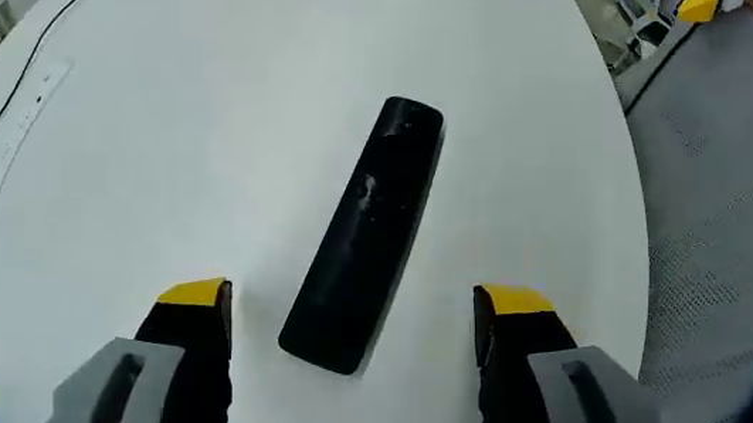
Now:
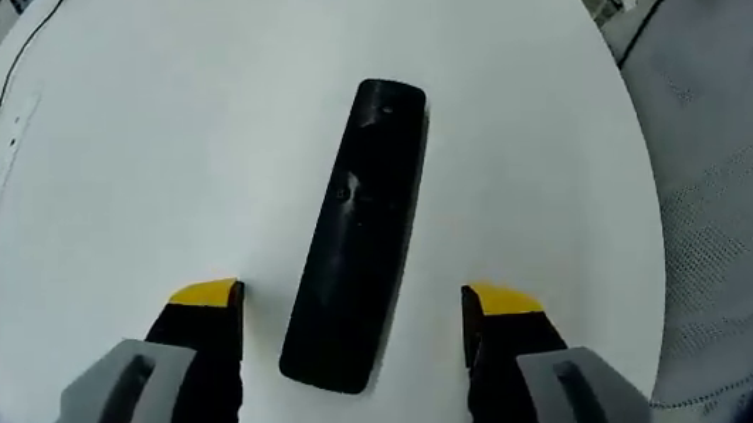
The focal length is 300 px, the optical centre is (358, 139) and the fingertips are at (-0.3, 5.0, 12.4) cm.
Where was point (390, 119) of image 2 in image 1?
[409, 133]
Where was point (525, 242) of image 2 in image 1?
[524, 256]
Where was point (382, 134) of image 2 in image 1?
[400, 144]
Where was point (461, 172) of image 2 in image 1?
[469, 186]
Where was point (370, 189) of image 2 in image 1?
[384, 190]
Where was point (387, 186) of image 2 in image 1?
[400, 189]
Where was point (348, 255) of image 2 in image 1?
[358, 247]
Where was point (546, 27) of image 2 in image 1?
[562, 69]
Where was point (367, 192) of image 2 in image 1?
[381, 193]
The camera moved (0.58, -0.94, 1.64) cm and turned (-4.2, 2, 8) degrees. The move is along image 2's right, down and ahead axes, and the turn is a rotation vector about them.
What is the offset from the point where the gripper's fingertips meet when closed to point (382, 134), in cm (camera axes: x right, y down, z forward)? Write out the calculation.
Match in image 1: (400, 144)
Lens distortion: small
With the camera's turn undone = (400, 144) rotated by (4.2, -2, -8) degrees = (388, 117)
Disparity in y = 117 − 134 = -17 px
Pixels from centre = 117 − 139 = -22 px
Depth = (focal length × move down − pixels from centre × move ahead) ÷ disparity = (300 × (-0.94) − (-22) × 1.64) ÷ (-17) = (-282 − (-36.08)) ÷ (-17) = -245.92 ÷ (-17) = 14.5 cm
Right of the camera = (x − centre x) × depth ÷ focal length = (382 − 358) × 14.5 ÷ 300 = 1.2 cm
Down from the camera = (y − centre y) × depth ÷ focal length = (134 − 139) × 14.5 ÷ 300 = -0.2 cm
From the fingertips = (right, down, depth) − fingertips = (1.2, -0.2, 14.5) − (-0.3, 5.0, 12.4) = (1.5, -5.2, 2.1) cm
Between the fingers? no
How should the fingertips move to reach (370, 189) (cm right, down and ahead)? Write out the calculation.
Match in image 1: (384, 190)
Lens distortion: small
With the camera's turn undone = (384, 190) rotated by (4.2, -2, -8) degrees = (379, 164)
Disparity in y = 164 − 189 = -25 px
Pixels from centre = 164 − 139 = 25 px
Depth = (focal length × move down − pixels from centre × move ahead) ÷ disparity = (300 × (-0.94) − 25 × 1.64) ÷ (-25) = (-282 − 41) ÷ (-25) = -323 ÷ (-25) = 12.9 cm
Right of the camera = (x − centre x) × depth ÷ focal length = (370 − 358) × 12.9 ÷ 300 = 0.5 cm
Down from the camera = (y − centre y) × depth ÷ focal length = (189 − 139) × 12.9 ÷ 300 = 2.1 cm
From the fingertips = (right, down, depth) − fingertips = (0.5, 2.1, 12.9) − (-0.3, 5.0, 12.4) = (0.8, -2.9, 0.5) cm
Between the fingers? no
